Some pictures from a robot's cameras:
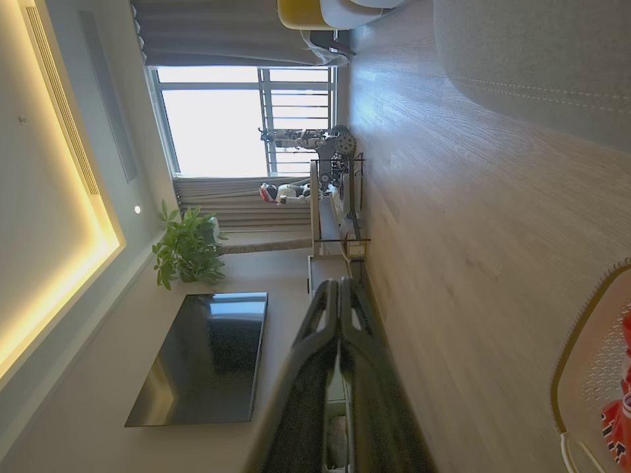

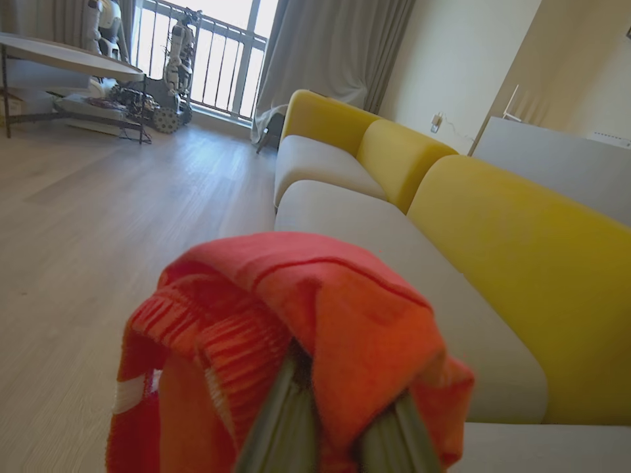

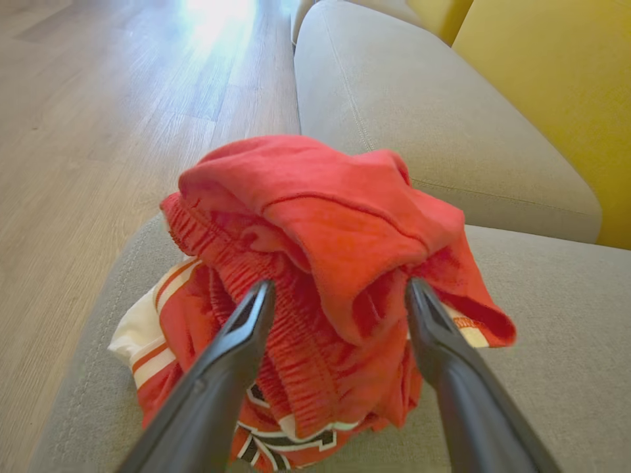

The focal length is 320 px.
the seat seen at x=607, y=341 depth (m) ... 0.28
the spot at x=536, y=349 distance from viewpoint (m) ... 0.25
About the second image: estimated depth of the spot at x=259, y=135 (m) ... 3.18
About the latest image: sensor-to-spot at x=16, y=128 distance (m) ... 0.81
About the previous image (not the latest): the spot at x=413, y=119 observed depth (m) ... 2.47
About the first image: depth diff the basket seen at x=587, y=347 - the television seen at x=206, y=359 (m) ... -2.07
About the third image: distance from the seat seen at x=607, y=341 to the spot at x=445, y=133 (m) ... 0.38
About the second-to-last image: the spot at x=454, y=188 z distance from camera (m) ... 1.22
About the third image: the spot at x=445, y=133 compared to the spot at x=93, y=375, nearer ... spot at x=93, y=375
